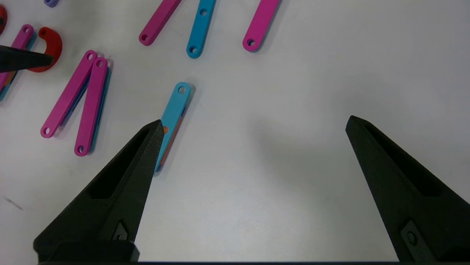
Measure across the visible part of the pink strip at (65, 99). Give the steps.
True span ≈ 12.8 cm
Edges: (44, 137), (94, 51)
Apparent span = √((94 − 44)² + (137 − 51)²) = 99 px
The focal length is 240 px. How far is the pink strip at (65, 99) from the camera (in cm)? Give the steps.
Depth = focal length × true span / apparent span = 240 × 12.8 / 99 = 31.0 cm
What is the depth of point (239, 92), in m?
0.275
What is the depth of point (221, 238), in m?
0.251
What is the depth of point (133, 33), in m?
0.320
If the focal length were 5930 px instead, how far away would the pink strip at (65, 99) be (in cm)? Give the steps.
Depth = focal length × true span / apparent span = 5930 × 12.8 / 99 = 766.7 cm
